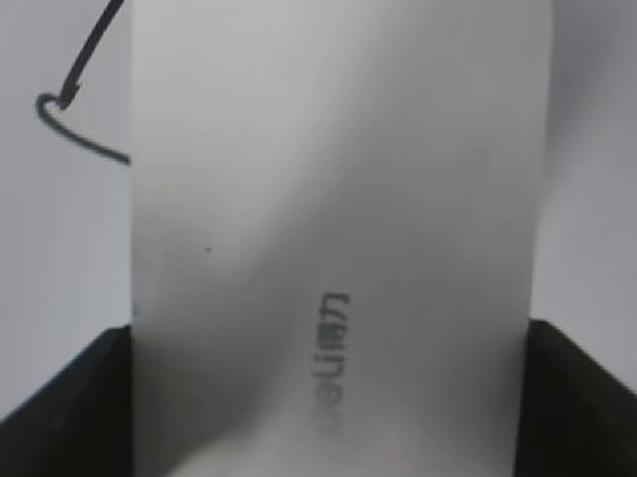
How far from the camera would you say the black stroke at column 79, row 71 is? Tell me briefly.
22.7 centimetres from the camera.
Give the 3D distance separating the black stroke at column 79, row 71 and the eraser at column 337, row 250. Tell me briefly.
15.3 centimetres
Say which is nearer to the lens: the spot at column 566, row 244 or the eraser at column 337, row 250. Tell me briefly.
Going with the eraser at column 337, row 250.
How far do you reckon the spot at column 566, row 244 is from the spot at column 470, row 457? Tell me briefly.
It's about 12.6 centimetres.
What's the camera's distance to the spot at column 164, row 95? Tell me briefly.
About 10.4 centimetres from the camera.
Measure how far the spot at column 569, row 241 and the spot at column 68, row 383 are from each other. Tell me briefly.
That's roughly 16.8 centimetres.
